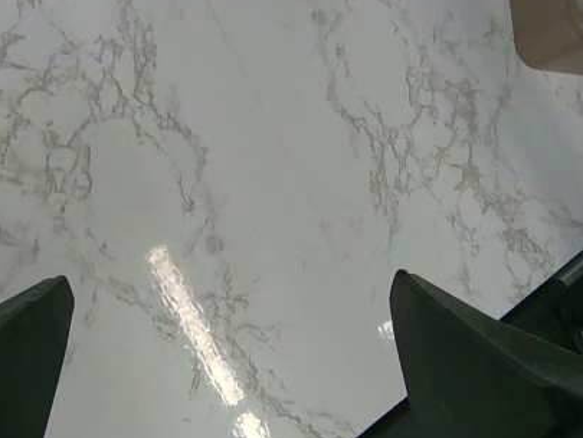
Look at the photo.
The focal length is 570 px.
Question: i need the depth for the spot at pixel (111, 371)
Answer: 32.8 cm

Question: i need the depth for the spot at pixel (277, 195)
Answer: 39.6 cm

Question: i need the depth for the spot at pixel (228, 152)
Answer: 38.2 cm

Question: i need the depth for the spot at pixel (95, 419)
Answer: 32.0 cm

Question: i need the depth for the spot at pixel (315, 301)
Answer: 40.0 cm

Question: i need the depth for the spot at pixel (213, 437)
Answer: 35.2 cm

